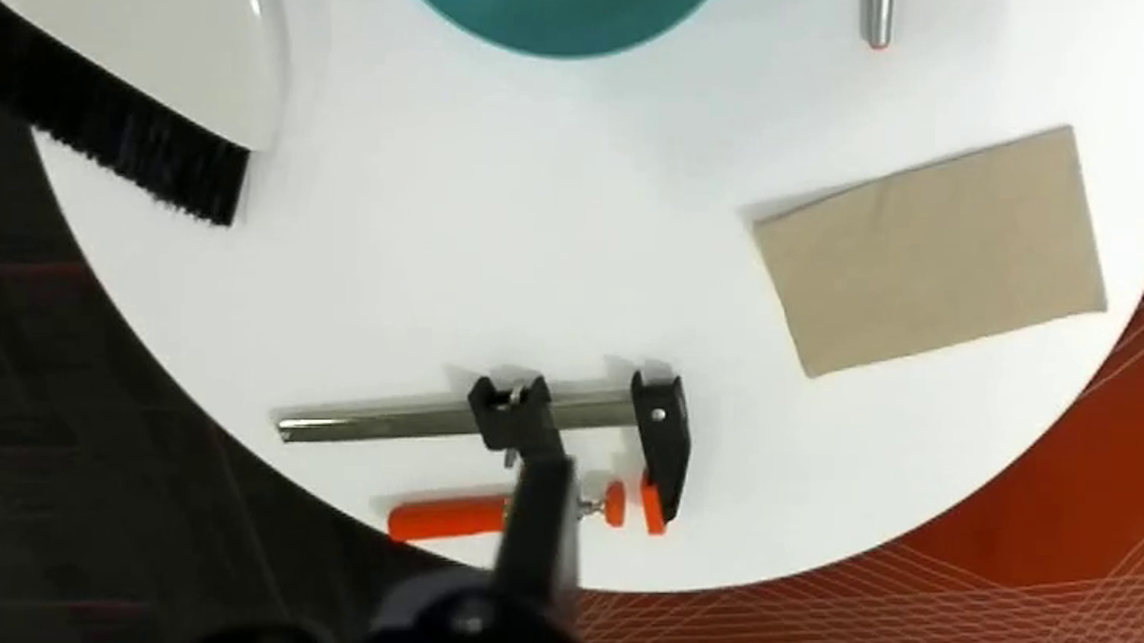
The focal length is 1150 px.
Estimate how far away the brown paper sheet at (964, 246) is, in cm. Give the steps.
True size ~ 16.6 cm
Opposite edges: (777, 290), (1089, 217)
Size in the image = sqrt((1089 - 777)**2 + (290 - 217)**2) = 320 px
Depth = focal length * true size / size in the image = 1150 * 16.6 / 320 = 59.7 cm
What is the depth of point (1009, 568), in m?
1.08
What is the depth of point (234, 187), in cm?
61.4
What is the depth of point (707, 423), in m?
0.69
